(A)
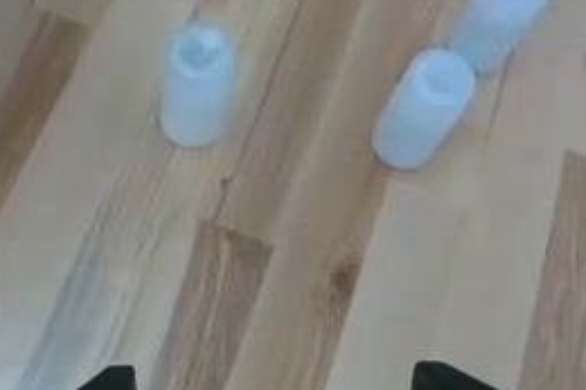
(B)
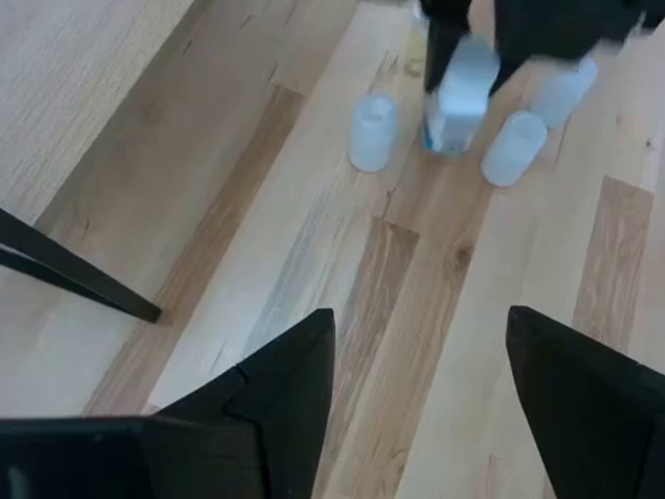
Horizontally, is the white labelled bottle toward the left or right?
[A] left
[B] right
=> B
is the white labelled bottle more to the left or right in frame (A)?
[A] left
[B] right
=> B
